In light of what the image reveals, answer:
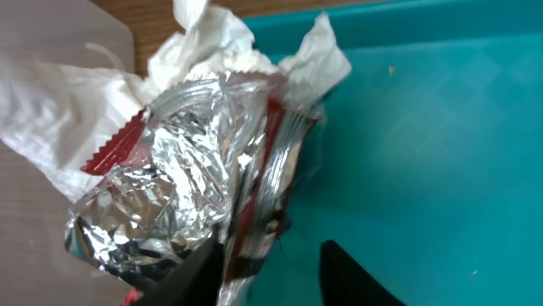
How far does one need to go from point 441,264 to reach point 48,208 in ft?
0.791

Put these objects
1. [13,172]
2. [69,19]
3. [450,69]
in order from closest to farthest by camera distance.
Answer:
[450,69]
[69,19]
[13,172]

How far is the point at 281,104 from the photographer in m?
0.086

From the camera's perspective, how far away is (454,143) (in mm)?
120

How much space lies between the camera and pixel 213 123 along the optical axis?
0.287ft

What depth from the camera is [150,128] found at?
9.5cm

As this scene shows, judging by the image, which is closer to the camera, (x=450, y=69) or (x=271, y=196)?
(x=271, y=196)

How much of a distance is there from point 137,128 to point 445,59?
0.429 feet

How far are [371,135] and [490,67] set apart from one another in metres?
0.056

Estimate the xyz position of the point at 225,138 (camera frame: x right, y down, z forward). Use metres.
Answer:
(-0.014, -0.005, 0.085)

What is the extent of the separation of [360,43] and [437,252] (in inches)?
3.98

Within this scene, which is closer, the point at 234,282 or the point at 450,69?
the point at 234,282

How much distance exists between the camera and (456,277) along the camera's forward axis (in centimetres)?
12.1

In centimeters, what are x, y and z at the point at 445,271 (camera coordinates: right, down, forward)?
(7.8, 5.3, 12.2)

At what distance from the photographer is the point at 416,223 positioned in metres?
0.125

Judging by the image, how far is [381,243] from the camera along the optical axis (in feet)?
0.425

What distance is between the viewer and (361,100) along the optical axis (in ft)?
0.429

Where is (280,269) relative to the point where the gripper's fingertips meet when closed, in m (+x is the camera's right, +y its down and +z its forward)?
(0.005, 0.027, 0.048)

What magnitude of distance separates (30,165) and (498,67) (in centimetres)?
28.0

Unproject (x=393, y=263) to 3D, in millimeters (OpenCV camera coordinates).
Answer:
(57, 51, 128)

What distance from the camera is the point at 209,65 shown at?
0.117m

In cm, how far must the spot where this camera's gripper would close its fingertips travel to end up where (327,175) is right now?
5.5

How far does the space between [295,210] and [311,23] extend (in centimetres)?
8.9

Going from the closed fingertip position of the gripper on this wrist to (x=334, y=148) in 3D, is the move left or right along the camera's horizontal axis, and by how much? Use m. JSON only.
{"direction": "right", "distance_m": 0.031}

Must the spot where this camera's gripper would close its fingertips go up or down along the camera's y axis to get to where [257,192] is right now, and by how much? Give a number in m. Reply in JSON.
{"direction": "up", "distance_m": 0.022}

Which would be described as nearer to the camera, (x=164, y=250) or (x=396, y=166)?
(x=164, y=250)

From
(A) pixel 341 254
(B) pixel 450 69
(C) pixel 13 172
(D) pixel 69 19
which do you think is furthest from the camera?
(C) pixel 13 172
